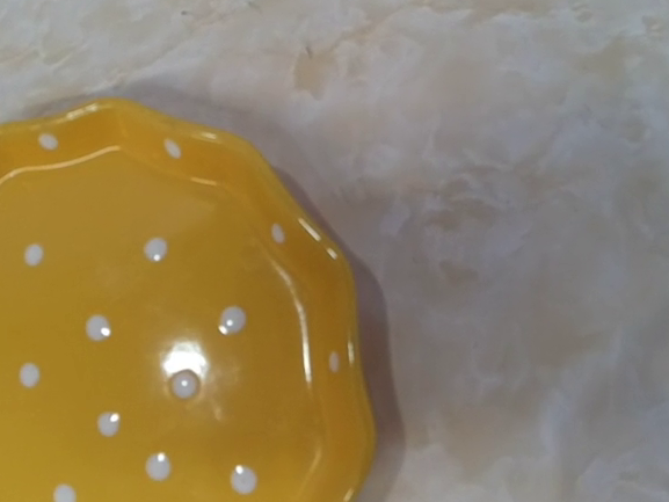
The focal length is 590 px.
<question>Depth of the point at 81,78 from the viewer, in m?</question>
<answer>Approx. 0.223 metres.</answer>
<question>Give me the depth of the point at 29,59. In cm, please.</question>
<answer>Approx. 22.8 centimetres.</answer>
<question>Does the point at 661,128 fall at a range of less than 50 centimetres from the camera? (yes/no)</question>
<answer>Yes.</answer>
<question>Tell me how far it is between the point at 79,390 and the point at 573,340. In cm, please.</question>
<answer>Approx. 16.0 centimetres.</answer>
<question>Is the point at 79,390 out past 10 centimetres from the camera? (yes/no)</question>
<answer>Yes.</answer>
